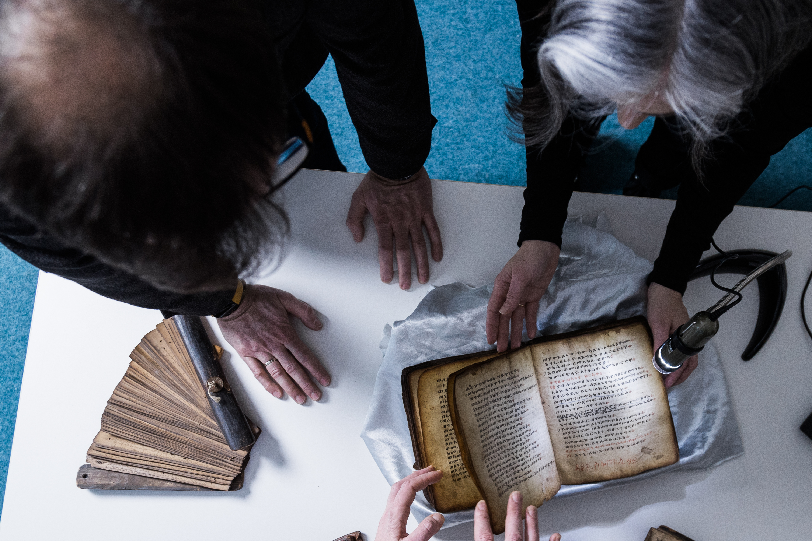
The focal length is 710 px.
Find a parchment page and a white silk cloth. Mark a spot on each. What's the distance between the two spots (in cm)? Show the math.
Parchment page: at (504, 432), depth: about 86.0 cm
White silk cloth: at (562, 308), depth: about 93.2 cm
Difference across the image: about 17.3 cm
Depth difference = 93.2 - 86.0 = 7.2 cm
Distance = sqrt(difference across the image^2 + depth difference^2) = sqrt(17.3^2 + 7.2^2) = 18.7 cm
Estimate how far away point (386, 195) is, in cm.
94.2
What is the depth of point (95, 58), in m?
0.45
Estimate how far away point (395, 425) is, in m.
0.88
